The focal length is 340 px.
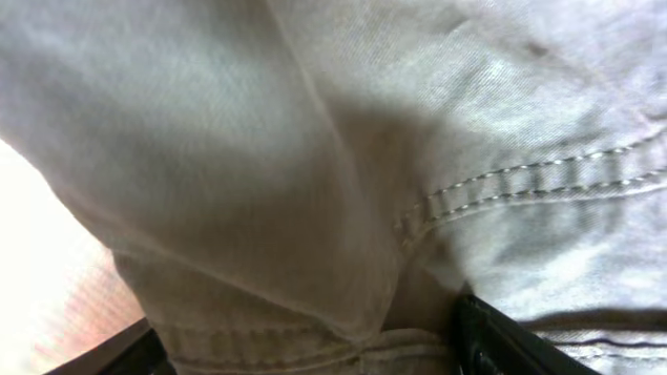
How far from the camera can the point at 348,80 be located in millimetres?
76

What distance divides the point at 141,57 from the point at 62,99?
0.016 meters

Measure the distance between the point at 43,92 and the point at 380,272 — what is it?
76mm

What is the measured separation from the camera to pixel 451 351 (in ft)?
0.288

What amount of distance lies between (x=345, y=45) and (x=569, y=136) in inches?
2.36

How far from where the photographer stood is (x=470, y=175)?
8.5 centimetres

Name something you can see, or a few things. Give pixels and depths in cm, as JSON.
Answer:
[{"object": "grey cloth", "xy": [344, 155], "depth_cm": 7.8}]

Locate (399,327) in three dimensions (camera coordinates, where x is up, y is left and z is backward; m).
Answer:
(-0.034, -0.016, -0.082)

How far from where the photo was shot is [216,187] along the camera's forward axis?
0.068 metres

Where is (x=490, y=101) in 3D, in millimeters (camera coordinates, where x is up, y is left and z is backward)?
(20, -37, -80)

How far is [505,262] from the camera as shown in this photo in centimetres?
8.7

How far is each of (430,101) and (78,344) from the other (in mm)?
116

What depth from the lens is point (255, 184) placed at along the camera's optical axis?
7.0 cm

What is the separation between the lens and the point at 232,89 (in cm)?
6.8

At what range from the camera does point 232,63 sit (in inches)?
2.65
